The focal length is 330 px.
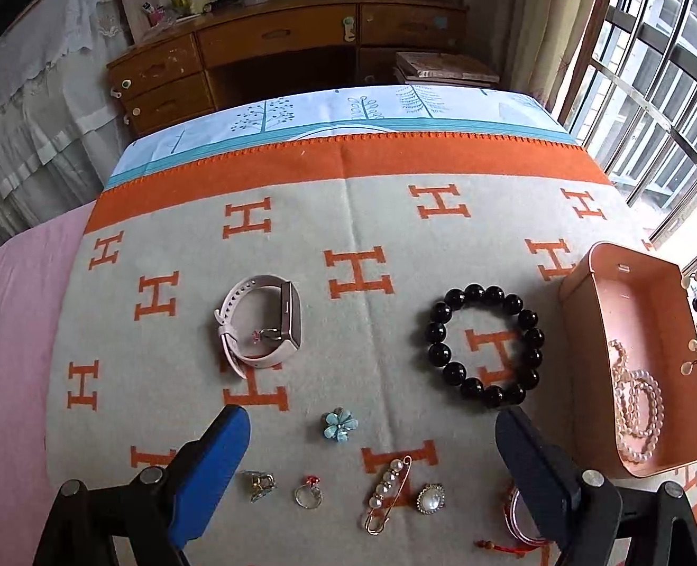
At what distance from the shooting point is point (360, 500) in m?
0.162

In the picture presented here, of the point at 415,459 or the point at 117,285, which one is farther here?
the point at 117,285

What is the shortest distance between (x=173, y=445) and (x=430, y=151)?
356 mm

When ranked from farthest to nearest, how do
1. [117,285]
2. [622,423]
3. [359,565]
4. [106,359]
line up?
[117,285] > [106,359] > [622,423] > [359,565]

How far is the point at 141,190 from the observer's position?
1.074ft

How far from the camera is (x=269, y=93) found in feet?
3.336

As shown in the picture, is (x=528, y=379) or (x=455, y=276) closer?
(x=528, y=379)

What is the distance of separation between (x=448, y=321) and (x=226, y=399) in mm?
161

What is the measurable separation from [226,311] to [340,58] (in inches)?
40.17

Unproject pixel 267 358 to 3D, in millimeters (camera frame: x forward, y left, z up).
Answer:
(196, 51, -46)

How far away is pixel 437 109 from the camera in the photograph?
379 mm

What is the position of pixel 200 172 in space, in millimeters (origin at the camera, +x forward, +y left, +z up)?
(329, 168, 129)

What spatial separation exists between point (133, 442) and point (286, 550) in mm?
138

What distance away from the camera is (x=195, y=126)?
398 mm

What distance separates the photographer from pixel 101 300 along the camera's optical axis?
0.249m

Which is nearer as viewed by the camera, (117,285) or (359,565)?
(359,565)

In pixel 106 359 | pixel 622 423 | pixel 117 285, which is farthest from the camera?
pixel 117 285

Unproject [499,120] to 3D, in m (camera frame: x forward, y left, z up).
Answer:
(0.370, -0.199, 0.229)

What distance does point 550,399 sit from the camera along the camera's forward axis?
0.184 m

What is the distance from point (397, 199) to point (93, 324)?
30.9 cm

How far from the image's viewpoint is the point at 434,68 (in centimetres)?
68.8

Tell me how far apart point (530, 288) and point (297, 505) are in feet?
0.762

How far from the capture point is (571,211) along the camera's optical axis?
0.277 meters
